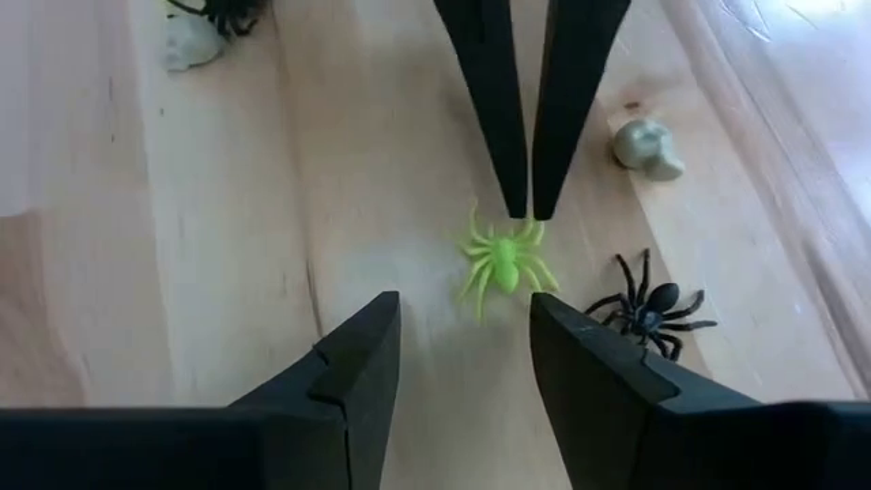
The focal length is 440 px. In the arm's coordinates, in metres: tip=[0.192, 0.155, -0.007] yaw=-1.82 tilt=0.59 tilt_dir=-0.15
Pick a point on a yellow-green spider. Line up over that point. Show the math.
Yellow-green spider: pixel (502, 262)
Going straight down, the gripper lands at: (473, 319)
Gap right in the image ≈ 0.008 m
Gap up in the image ≈ 0.016 m
Image right, in the arm's axes = (cos(yaw), sin(yaw)) = (cos(-1.82), sin(-1.82)) = (-0.247, -0.969)
Image up, in the arm's axes = (-sin(yaw), cos(yaw)) = (0.969, -0.247)
Move = gap right · image right + gap up · image up = 0.008 · (-0.247, -0.969) + 0.016 · (0.969, -0.247) = (0.014, -0.012) m
Target = tip + move = (0.192, 0.155) + (0.014, -0.012) = (0.206, 0.143) m
Length of the move = √(0.014² + (-0.012)²) = 0.018 m
Lined up already (within 0.02 m)? 0.018 < 0.02, so yes
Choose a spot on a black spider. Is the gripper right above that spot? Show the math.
Black spider: pixel (651, 306)
Going straight down, the gripper lands at: (473, 319)
Gap right in the image ≈ 0.046 m
Gap up in the image ≈ 0.003 m
Image right, in the arm's axes = (cos(yaw), sin(yaw)) = (cos(-1.82), sin(-1.82)) = (-0.247, -0.969)
Image up, in the arm's axes = (-sin(yaw), cos(yaw)) = (0.969, -0.247)
Move = gap right · image right + gap up · image up = 0.046 · (-0.247, -0.969) + 0.003 · (0.969, -0.247) = (-0.008, -0.045) m
Target = tip + move = (0.192, 0.155) + (-0.008, -0.045) = (0.184, 0.110) m
Length of the move = √((-0.008)² + (-0.045)²) = 0.046 m
Lined up (within 0.02 m)? 0.046 ≥ 0.02, so no
